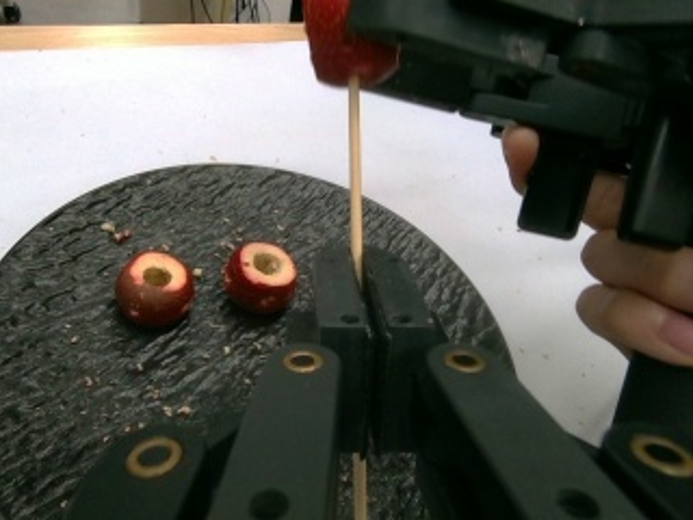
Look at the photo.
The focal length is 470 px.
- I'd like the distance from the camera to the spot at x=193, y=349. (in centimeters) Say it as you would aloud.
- eighteen centimetres
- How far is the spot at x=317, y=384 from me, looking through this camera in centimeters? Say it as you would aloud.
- seven centimetres
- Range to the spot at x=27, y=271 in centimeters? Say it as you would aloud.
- seventeen centimetres
